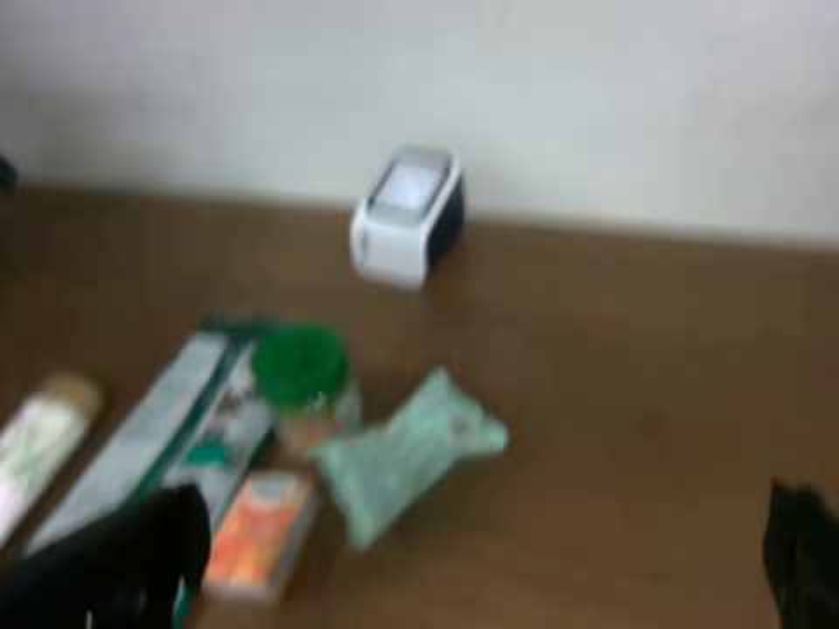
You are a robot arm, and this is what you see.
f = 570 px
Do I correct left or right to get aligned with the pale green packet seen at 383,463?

left

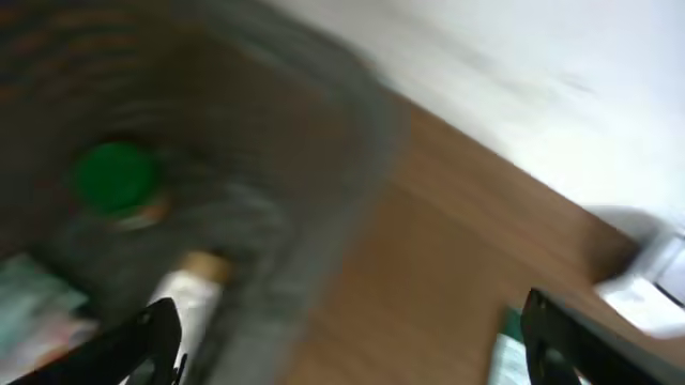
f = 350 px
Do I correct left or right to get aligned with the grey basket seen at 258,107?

left

